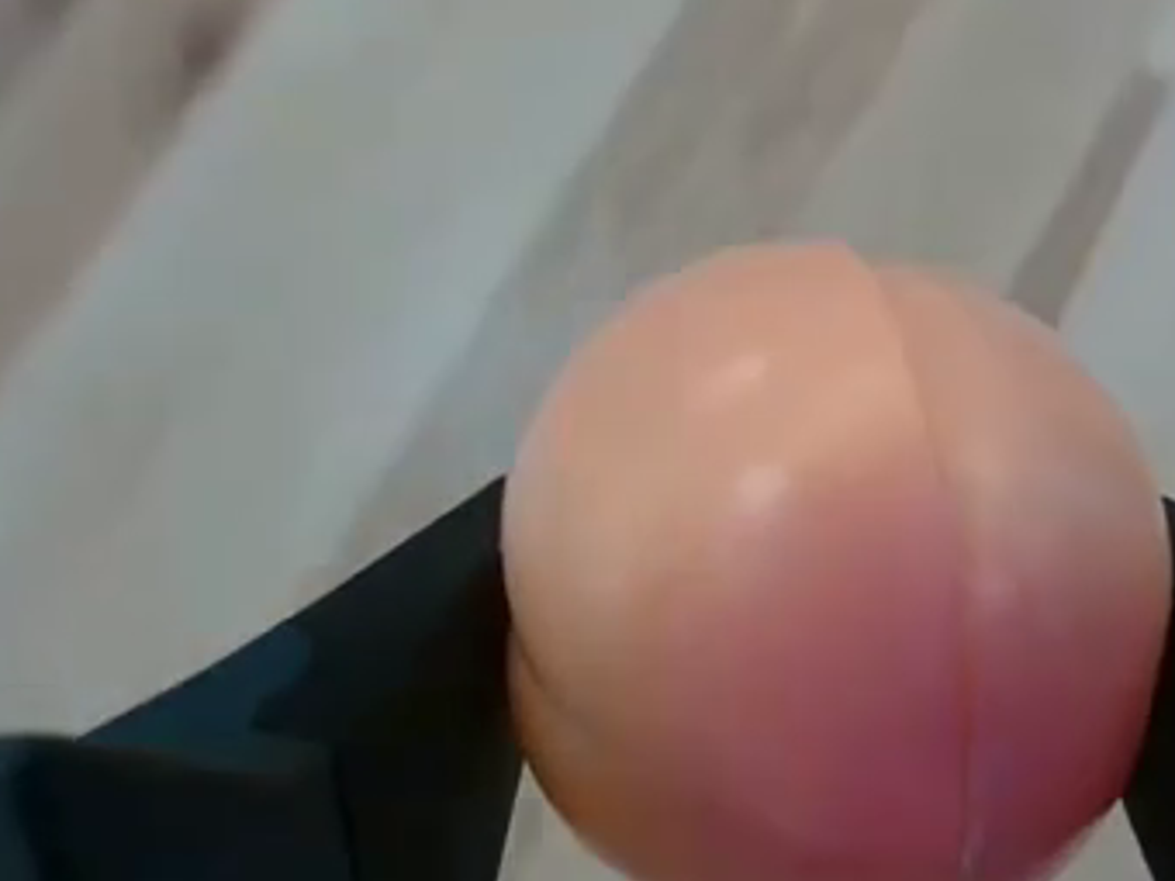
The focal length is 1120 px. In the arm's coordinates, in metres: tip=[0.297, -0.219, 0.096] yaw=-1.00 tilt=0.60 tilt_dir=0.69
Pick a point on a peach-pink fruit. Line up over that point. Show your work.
Peach-pink fruit: pixel (838, 571)
Spot straight below the gripper: (794, 523)
Gap right in the image ≈ 0.003 m
Gap up in the image ≈ -0.005 m
Image right, in the arm's axes = (cos(yaw), sin(yaw)) = (cos(-1.00), sin(-1.00)) = (0.540, -0.841)
Image up, in the arm's axes = (-sin(yaw), cos(yaw)) = (0.841, 0.540)
Move = gap right * image right + gap up * image up = 0.003 * (0.540, -0.841) + (-0.005) * (0.841, 0.540) = (-0.003, -0.005) m
Target = tip + move = (0.297, -0.219) + (-0.003, -0.005) = (0.294, -0.224) m
Length of the move = sqrt((-0.003)^2 + (-0.005)^2) = 0.006 m
Lined up to begin with (within 0.02 m)? 0.006 < 0.02, so yes
